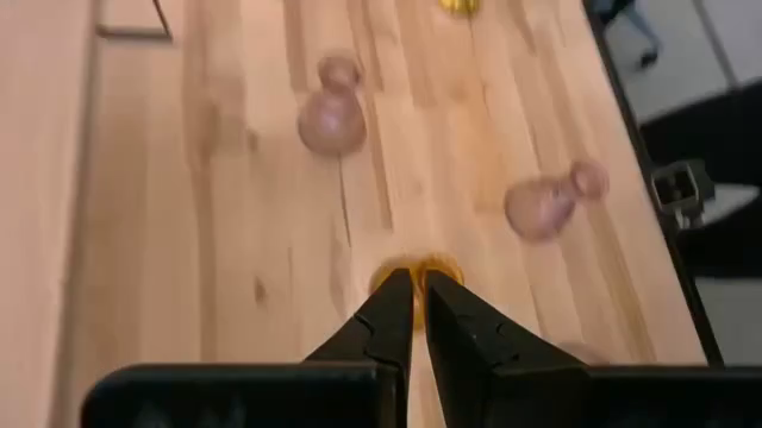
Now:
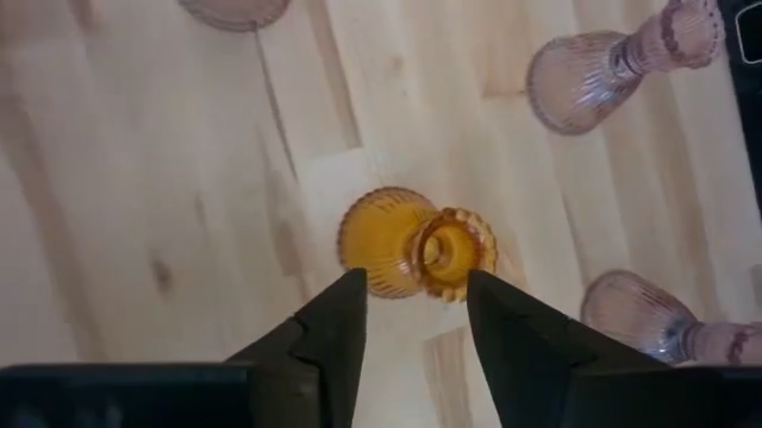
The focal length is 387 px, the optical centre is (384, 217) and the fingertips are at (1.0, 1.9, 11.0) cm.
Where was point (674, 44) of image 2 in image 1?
[579, 186]
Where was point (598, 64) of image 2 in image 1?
[547, 197]
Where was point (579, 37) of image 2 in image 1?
[539, 182]
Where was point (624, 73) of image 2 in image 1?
[561, 200]
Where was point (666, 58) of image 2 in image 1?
[576, 195]
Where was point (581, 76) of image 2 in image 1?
[538, 204]
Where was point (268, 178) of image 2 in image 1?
[333, 244]
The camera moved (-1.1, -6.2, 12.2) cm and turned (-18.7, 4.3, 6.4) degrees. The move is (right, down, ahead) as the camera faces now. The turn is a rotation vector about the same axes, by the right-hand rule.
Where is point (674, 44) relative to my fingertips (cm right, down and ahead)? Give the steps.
Match in image 1: (579, 186)
Lens distortion: small
Corrected for the turn = (579, 186) rotated by (18.7, -4.3, -6.4) degrees = (548, 32)
Shift in x = 548 - 674 = -126 px
Pixels from centre = 548 - 384 = 164 px
Depth = (focal length * move right - pixels from centre * move ahead) / shift = (387 * (-1.1) - 164 * 12.2) / (-126) = (-425.7 - 2000.8) / (-126) = -2426.5 / (-126) = 19.3 cm
Right of the camera: about 14.7 cm
Down from the camera: about -8.8 cm
From the fingertips = (right, down, depth) - fingertips = (14.7, -8.8, 19.3) - (1.0, 1.9, 11.0) = (13.7, -10.7, 8.3) cm
Between the fingers? no
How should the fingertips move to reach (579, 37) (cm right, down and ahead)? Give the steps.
Match in image 1: (539, 182)
Lens distortion: small
Corrected for the turn = (539, 182) rotated by (18.7, -4.3, -6.4) degrees = (506, 32)
Shift in x = 506 - 579 = -73 px
Pixels from centre = 506 - 384 = 122 px
Depth = (focal length * move right - pixels from centre * move ahead) / shift = (387 * (-1.1) - 122 * 12.2) / (-73) = (-425.7 - 1488.4) / (-73) = -1914.1 / (-73) = 26.2 cm
Right of the camera: about 13.3 cm
Down from the camera: about -12.4 cm
From the fingertips = (right, down, depth) - fingertips = (13.3, -12.4, 26.2) - (1.0, 1.9, 11.0) = (12.3, -14.3, 15.2) cm
Between the fingers? no
